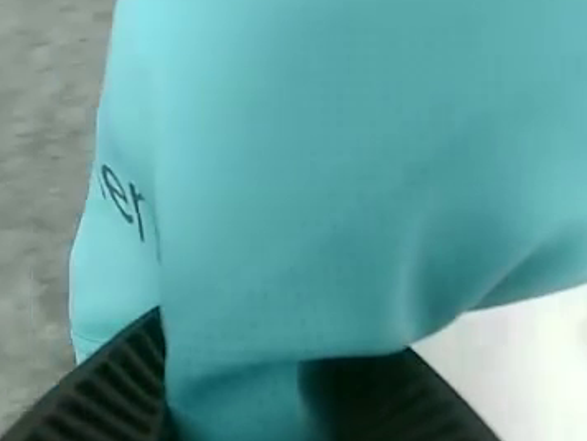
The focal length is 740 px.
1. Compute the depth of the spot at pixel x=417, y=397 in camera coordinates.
4 in.
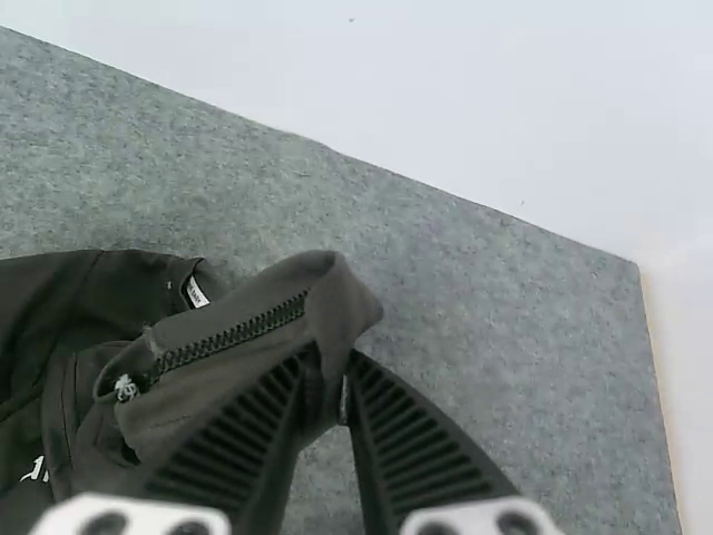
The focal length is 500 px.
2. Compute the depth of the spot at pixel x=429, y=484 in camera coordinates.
3 in.
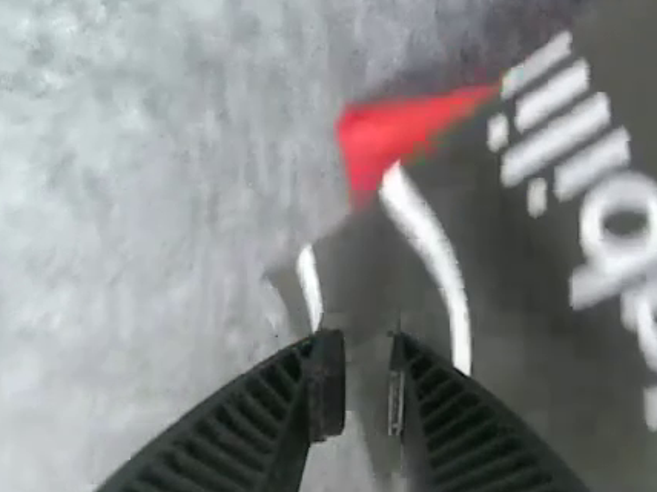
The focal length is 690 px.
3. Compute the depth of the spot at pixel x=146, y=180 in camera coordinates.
7 in.
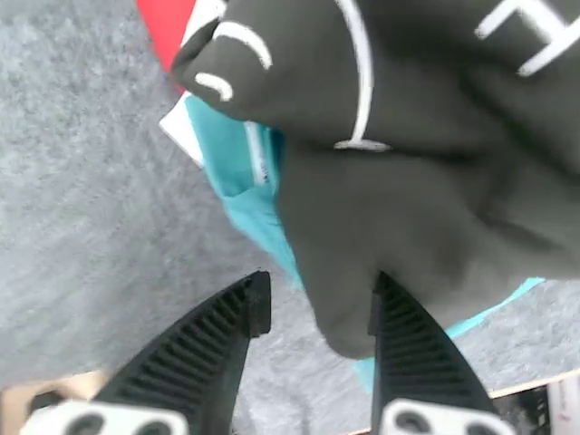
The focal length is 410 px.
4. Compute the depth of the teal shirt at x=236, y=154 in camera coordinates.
6 in.
